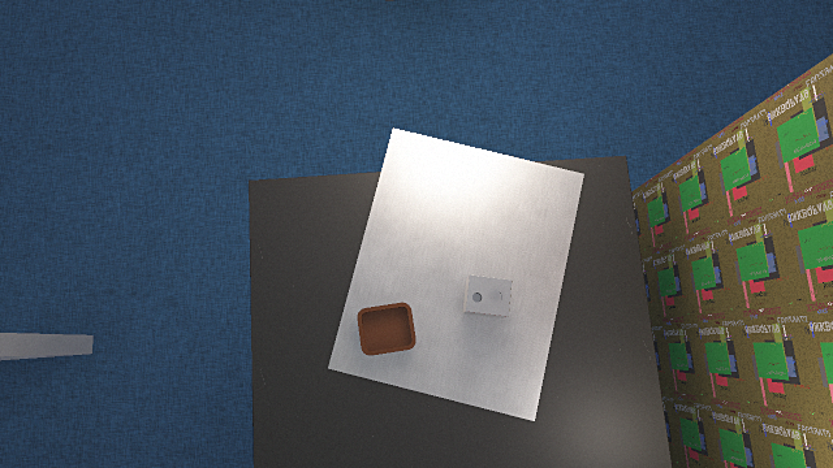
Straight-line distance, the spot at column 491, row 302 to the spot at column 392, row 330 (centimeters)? 21.5
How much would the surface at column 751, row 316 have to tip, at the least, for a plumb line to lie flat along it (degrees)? 0
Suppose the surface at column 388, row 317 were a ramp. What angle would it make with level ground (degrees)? 0
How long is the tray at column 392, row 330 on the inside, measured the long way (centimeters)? 9.6
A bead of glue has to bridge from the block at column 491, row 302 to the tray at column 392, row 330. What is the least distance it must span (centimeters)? 10.5
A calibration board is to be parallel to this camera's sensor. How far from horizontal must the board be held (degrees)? 11
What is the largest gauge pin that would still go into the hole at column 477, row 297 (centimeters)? 1.9
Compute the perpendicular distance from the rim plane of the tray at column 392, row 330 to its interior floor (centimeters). 1.4
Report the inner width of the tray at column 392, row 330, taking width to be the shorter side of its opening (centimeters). 8.0
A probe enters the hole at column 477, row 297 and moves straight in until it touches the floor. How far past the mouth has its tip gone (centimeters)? 1.6
